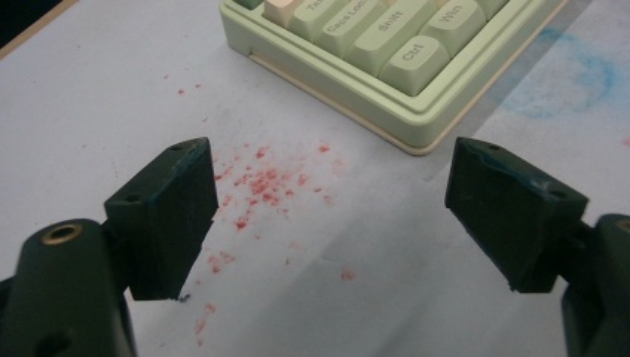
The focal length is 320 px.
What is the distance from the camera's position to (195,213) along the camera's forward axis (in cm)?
9.0

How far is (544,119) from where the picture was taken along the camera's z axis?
12.5cm

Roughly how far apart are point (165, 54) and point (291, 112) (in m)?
0.124

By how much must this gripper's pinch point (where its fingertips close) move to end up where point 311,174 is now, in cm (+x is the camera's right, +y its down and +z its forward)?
(-0.7, 0.3, 3.7)

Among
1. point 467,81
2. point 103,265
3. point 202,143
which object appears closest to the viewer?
point 103,265

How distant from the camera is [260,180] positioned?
5.94 inches

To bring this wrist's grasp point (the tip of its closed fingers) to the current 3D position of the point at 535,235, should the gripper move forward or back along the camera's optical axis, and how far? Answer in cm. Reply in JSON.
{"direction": "back", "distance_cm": 3.7}

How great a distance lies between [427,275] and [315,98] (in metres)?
0.099

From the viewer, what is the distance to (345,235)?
0.415ft

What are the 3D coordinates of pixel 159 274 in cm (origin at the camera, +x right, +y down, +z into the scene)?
(-3.6, 2.2, 7.4)

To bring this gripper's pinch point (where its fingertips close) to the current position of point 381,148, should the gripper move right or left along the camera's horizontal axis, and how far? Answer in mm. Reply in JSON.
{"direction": "right", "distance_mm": 24}

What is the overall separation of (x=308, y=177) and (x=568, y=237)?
0.095m

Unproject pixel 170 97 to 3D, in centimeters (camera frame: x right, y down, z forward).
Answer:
(-9.1, -5.1, 20.1)

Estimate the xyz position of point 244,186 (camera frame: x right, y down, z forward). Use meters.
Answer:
(-0.033, 0.004, 0.152)

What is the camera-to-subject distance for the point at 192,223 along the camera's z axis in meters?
0.088

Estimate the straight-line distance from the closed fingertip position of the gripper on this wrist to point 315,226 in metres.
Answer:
0.035

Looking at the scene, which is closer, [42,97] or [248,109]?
[248,109]

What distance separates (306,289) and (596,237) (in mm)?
87

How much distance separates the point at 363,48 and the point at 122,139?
6.09 inches

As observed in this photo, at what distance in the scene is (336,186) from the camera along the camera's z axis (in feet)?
0.453

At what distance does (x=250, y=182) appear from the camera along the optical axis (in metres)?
0.152

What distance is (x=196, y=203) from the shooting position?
91 millimetres

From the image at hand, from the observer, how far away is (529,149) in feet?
0.398

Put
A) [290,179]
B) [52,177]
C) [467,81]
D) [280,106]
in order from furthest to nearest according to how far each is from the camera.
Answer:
[52,177] → [280,106] → [290,179] → [467,81]

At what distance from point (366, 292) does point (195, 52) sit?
0.622 ft

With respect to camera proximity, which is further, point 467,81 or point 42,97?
point 42,97

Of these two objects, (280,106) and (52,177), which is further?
(52,177)
